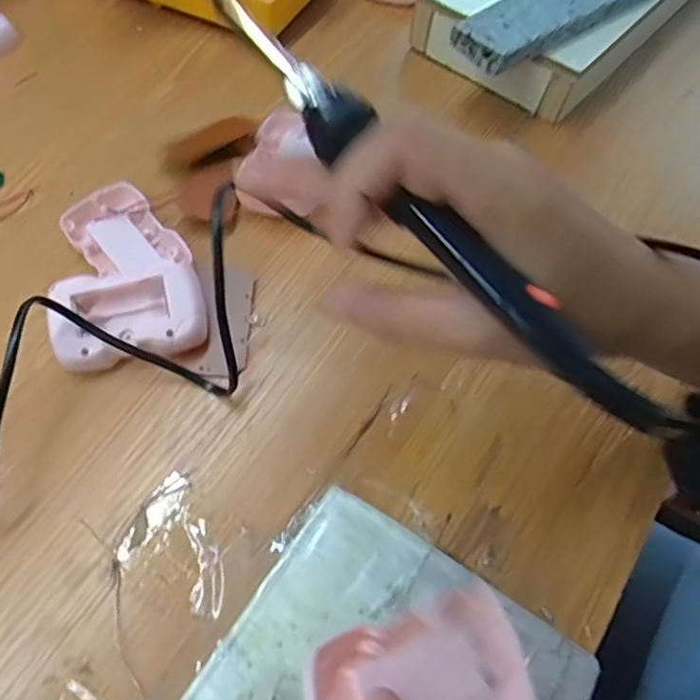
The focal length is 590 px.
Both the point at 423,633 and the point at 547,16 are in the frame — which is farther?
the point at 547,16

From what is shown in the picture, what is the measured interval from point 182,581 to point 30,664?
76 mm

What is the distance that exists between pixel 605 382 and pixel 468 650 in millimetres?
117

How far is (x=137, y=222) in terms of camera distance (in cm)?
36.3

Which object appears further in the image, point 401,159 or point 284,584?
point 284,584

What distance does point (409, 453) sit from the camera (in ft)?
1.041

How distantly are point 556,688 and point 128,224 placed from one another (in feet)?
1.096

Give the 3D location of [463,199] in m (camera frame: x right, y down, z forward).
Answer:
(0.033, -0.044, 0.181)

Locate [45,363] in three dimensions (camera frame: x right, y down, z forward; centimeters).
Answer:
(-17.8, 0.8, 32.5)

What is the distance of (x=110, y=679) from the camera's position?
252mm

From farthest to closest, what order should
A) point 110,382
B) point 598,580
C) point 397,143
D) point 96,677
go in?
point 110,382
point 598,580
point 96,677
point 397,143

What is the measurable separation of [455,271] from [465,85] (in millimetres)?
333

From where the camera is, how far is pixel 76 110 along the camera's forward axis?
423 mm

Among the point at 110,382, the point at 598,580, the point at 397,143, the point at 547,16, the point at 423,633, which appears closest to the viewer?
the point at 397,143

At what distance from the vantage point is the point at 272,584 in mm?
273

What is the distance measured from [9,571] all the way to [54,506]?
1.43 inches

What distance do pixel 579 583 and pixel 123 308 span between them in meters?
0.276

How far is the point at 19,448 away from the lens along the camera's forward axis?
30.3 cm

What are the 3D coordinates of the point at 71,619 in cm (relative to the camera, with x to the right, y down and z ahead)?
(-13.2, 12.8, 26.3)

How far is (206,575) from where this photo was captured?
0.911 feet

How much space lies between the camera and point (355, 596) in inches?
10.80

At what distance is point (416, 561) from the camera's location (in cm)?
28.4

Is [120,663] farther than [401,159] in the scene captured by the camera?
Yes
